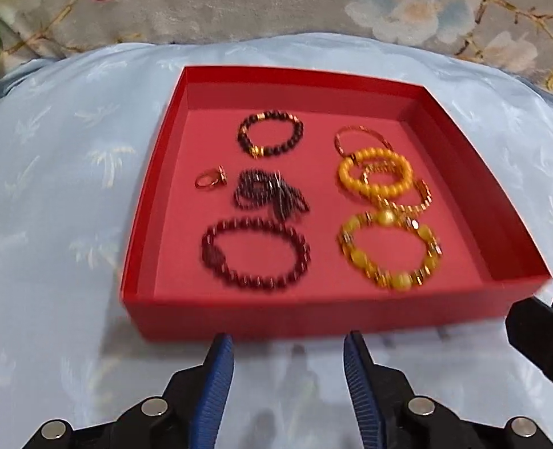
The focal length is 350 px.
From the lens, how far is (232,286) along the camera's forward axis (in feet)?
0.665

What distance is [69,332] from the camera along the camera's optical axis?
171 mm

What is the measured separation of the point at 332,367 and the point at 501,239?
15.3cm

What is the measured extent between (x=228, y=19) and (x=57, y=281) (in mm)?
417

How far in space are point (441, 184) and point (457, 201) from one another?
2.5 centimetres

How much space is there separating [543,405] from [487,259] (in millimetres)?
118

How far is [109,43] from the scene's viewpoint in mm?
434

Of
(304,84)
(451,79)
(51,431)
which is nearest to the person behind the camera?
(51,431)

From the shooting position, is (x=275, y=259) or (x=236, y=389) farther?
(x=275, y=259)

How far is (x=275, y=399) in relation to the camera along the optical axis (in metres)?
0.163

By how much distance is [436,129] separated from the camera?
303 mm

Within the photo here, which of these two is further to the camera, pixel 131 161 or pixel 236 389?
pixel 131 161

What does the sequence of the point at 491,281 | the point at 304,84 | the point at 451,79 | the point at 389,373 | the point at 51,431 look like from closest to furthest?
the point at 51,431, the point at 389,373, the point at 491,281, the point at 304,84, the point at 451,79

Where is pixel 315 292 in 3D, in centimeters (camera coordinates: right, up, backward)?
(2.3, -4.0, -20.5)

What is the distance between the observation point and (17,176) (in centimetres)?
24.7

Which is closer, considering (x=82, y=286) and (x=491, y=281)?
(x=82, y=286)

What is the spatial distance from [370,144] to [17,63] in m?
0.547

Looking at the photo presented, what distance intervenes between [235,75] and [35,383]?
0.292 meters

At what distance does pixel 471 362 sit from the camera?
18.0 cm

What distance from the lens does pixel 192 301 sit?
0.140m

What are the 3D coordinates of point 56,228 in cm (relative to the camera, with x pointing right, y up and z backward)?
(-15.7, -0.1, -21.6)

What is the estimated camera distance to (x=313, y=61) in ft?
1.257

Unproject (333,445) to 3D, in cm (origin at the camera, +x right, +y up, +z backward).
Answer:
(2.8, -11.0, -14.9)
